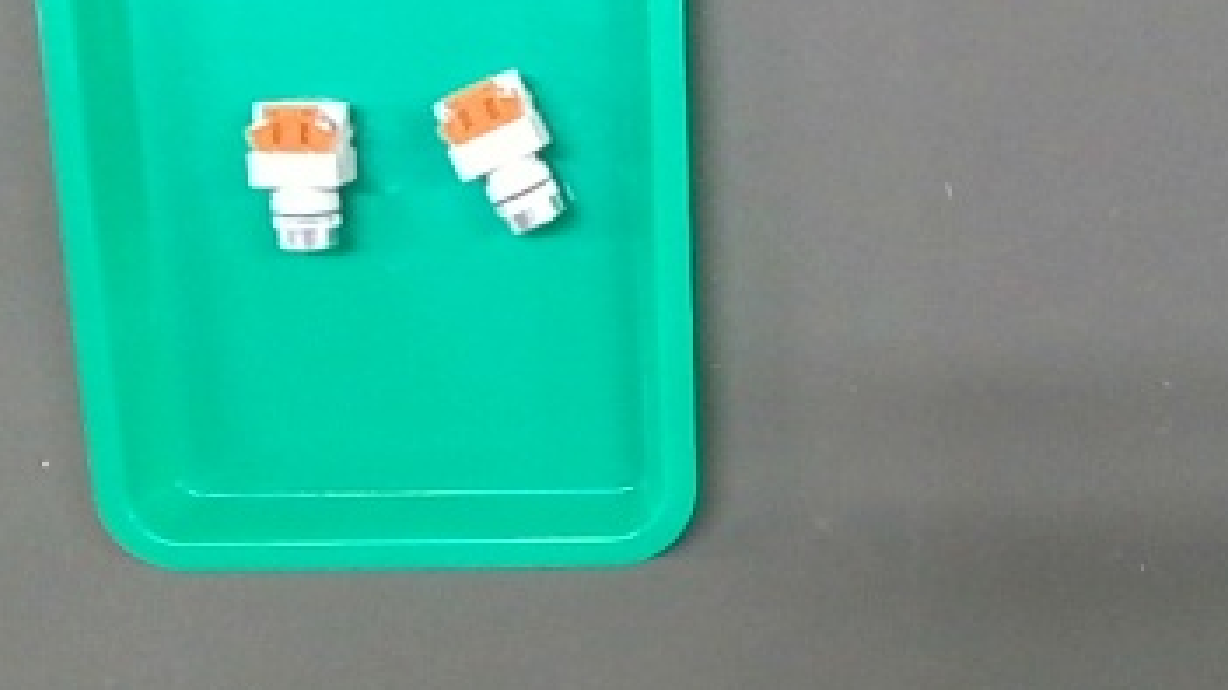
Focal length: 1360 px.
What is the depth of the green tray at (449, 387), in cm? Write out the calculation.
True size: about 26.5 cm
Opposite edges: (56, 182), (686, 163)
Apparent size = sqrt((686 - 56)^2 + (182 - 163)^2) = 630 px
Depth = focal length * true size / apparent size = 1360 * 26.5 / 630 = 57.2 cm
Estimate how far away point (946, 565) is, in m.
0.62
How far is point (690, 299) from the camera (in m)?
0.57
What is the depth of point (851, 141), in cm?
58.7
